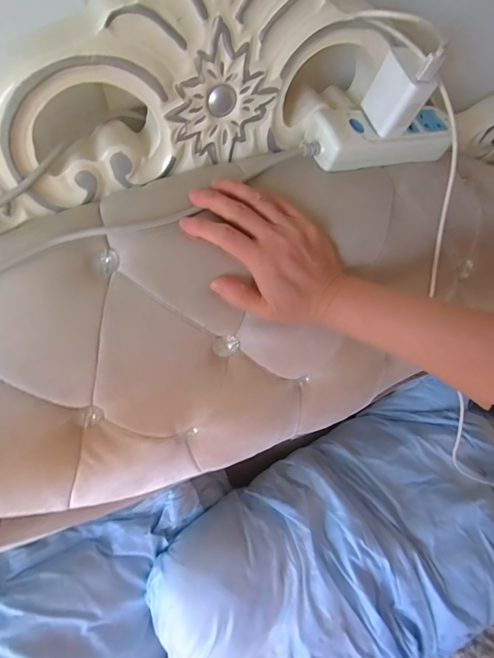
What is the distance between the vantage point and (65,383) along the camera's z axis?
313 mm

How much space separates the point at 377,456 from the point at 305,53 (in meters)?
0.599

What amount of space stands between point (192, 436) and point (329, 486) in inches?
11.38

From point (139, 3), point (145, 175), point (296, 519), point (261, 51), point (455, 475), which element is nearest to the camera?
point (139, 3)

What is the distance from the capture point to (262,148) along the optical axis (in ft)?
1.265

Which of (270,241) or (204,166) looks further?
(204,166)

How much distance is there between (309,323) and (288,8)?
0.255m

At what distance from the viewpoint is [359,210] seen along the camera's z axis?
0.366 meters

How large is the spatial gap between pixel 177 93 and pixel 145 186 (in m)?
0.086

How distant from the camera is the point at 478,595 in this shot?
575 mm

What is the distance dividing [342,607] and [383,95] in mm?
632

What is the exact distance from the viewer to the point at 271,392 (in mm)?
423

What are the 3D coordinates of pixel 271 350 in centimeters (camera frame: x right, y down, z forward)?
(2.4, 2.1, 36.4)

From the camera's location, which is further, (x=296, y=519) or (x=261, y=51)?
(x=296, y=519)

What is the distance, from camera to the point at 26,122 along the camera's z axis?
0.290 metres

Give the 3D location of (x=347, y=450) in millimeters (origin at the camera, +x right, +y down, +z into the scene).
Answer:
(178, 217, 665)

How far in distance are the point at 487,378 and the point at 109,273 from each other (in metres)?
0.306

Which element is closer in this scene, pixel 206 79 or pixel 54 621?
pixel 206 79

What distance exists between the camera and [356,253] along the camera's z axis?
35.8 cm

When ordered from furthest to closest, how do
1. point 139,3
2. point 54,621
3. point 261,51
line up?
point 54,621
point 261,51
point 139,3

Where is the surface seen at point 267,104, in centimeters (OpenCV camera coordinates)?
(1.9, -21.0, 35.0)

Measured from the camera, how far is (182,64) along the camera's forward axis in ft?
0.973

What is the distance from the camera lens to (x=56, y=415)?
0.321m
